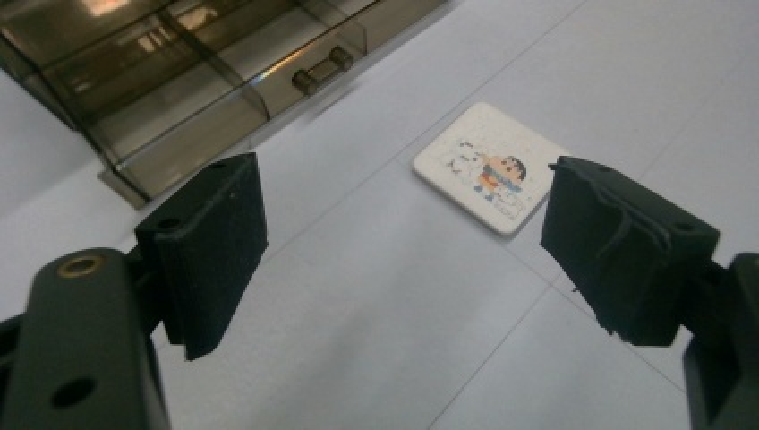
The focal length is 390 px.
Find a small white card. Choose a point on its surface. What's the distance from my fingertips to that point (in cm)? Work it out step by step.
Where the fingertips would meet: at (396, 198), depth ~ 10.8 cm
Small white card: at (484, 163), depth ~ 18.4 cm
Ahead = object depth - fingertip depth = 18.4 - 10.8 = 7.6 cm
Right of the fingertips ~ 4.5 cm
Down from the fingertips ~ -2.0 cm
Straight-line distance = sqrt(ahead**2 + right**2 + down**2) = sqrt(7.6**2 + 4.5**2 + (-2.0)**2) = 9.1 cm
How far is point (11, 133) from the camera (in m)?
0.212
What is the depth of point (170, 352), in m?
0.153
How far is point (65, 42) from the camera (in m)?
0.181
